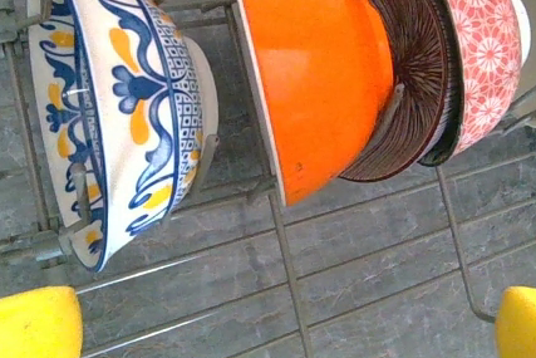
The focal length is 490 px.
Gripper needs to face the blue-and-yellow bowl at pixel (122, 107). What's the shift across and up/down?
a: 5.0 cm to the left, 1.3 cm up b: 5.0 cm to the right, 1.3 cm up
a
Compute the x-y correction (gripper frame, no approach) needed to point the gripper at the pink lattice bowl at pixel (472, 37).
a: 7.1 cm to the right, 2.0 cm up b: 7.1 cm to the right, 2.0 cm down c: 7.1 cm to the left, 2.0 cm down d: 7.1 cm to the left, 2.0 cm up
a
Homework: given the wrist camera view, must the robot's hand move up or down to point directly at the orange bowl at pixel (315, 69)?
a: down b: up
b
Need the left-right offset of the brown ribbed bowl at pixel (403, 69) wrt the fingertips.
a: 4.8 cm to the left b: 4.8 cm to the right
b
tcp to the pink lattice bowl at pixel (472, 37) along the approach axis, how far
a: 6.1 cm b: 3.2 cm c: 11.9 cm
c
